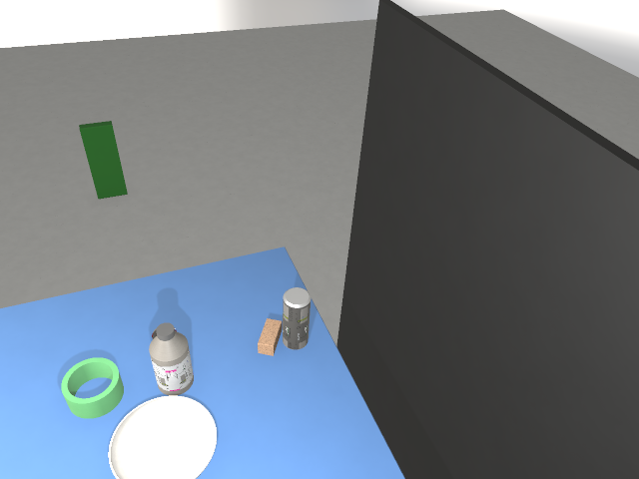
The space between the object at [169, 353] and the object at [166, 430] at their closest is 0.5 inches.
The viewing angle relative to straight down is 50 deg.
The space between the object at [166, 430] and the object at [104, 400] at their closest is 1.6 inches.
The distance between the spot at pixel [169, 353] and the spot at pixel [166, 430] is 5.4 inches.
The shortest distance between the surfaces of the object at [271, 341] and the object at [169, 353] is 5.2 inches.
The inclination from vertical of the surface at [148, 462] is 90 deg.
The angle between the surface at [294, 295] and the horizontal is 0 deg.
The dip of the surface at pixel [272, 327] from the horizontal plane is 0 deg.
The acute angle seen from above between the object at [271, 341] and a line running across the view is 79 deg.
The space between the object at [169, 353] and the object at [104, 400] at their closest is 2.4 inches.
